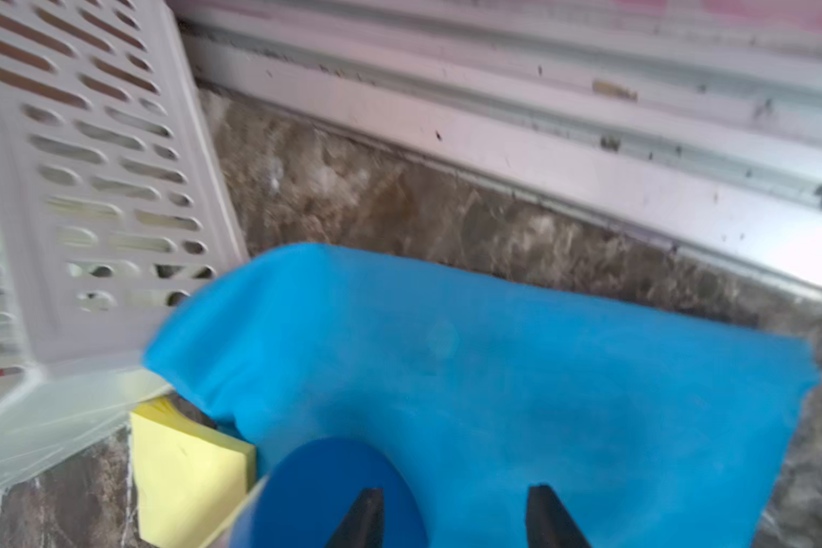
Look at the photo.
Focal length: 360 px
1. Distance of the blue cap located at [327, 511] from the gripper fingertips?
49 millimetres
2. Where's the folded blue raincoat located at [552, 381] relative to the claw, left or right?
right
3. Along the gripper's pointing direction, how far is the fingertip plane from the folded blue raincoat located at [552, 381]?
37 millimetres
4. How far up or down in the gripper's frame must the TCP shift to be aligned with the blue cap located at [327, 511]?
down 23 millimetres
